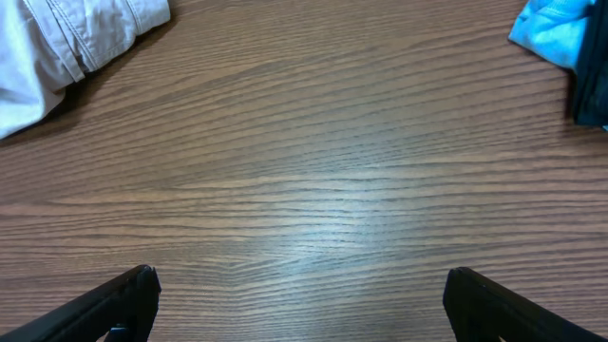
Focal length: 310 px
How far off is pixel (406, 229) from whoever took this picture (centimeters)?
Its depth is about 24.6 cm.
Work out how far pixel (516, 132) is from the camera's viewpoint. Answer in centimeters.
About 25.2 cm.
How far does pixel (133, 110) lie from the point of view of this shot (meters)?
The camera is 0.324 m from pixel (133, 110).
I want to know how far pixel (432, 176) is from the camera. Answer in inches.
10.0 in.
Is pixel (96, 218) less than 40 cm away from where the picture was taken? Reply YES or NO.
YES
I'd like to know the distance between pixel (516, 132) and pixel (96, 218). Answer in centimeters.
They're about 38.6 cm apart.
